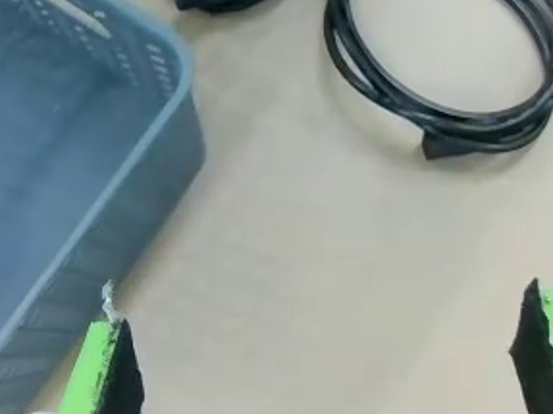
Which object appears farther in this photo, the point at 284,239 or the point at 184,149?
the point at 284,239

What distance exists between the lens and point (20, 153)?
16.59 inches

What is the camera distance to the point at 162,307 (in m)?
0.40

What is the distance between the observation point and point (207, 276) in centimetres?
40.7

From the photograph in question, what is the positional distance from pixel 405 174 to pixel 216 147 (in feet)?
0.38

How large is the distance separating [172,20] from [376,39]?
13.3 cm

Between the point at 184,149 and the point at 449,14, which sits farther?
the point at 449,14

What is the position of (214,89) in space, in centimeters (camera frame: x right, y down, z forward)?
(-3.8, -7.3, 42.8)

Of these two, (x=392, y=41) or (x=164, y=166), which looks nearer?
(x=164, y=166)

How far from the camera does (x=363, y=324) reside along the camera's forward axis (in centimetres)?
39.9

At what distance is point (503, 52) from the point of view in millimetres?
424

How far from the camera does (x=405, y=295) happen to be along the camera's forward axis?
0.40 meters

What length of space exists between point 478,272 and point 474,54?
5.30 inches

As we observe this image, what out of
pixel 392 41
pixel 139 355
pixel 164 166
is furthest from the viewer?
pixel 392 41

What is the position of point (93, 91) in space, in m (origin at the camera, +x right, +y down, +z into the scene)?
(-0.115, -0.073, 0.426)

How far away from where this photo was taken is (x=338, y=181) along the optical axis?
41.4cm

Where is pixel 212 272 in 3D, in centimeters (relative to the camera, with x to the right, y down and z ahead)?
(-3.6, 3.9, 40.8)

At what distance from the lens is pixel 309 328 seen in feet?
1.31

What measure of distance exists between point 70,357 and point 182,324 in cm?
7.0

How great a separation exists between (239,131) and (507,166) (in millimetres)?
165

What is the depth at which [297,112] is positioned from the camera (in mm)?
423

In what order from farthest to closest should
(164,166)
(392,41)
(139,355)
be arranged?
(392,41)
(139,355)
(164,166)

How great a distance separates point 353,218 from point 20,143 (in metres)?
0.21
